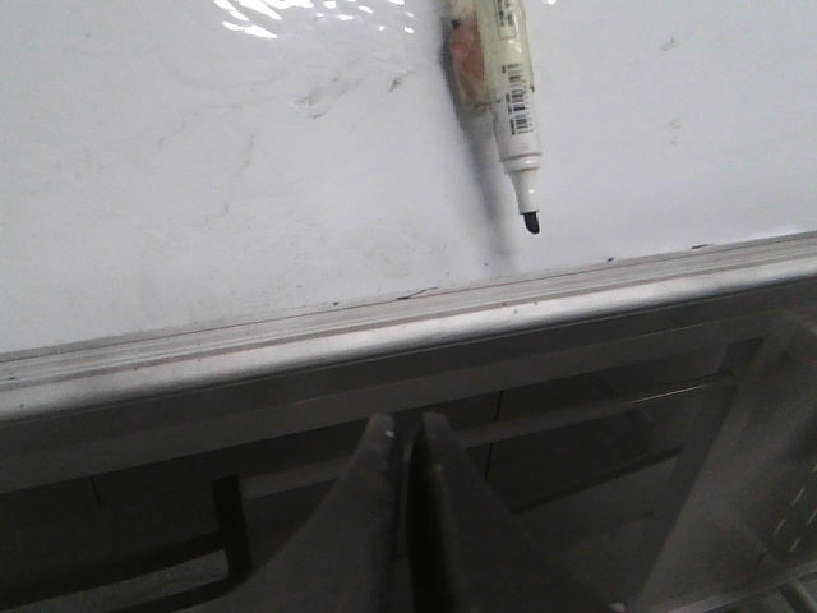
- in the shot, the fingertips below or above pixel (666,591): above
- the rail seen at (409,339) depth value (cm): 20
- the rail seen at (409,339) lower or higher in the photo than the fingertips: higher
